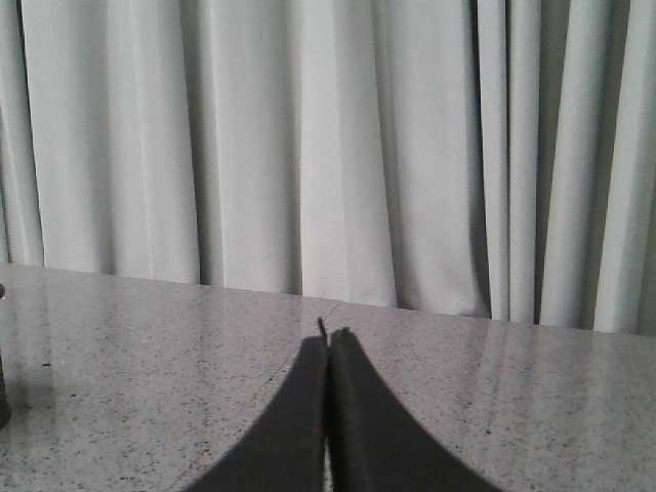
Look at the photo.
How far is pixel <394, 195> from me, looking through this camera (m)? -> About 0.667 meters.
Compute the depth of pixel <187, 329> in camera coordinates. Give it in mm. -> About 554 millimeters.
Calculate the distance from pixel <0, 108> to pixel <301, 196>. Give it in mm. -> About 489 millimeters.
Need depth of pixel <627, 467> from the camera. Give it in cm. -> About 32.5 centimeters.
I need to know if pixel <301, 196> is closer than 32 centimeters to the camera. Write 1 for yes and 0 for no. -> 0
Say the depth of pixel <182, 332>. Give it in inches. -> About 21.4 inches.
